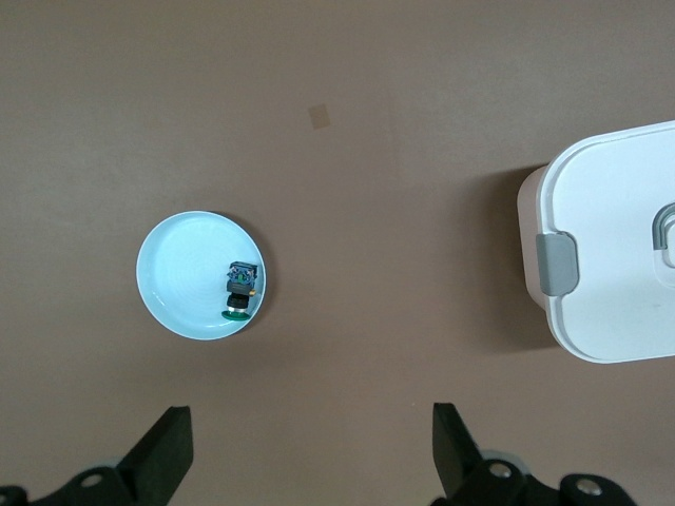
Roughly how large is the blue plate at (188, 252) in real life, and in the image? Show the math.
Physical size ≈ 18.5 cm
Edges: (141, 245), (259, 304)
Apparent size = sqrt((259 - 141)^2 + (304 - 245)^2) = 132 px
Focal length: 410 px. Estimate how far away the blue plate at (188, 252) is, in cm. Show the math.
Depth = focal length * physical size / apparent size = 410 * 18.5 / 132 = 57.5 cm
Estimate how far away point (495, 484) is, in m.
0.098
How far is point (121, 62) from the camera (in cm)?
54.8
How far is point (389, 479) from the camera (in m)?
0.625
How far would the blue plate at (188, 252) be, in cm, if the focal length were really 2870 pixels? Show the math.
Depth = focal length * physical size / apparent size = 2870 * 18.5 / 132 = 402.2 cm
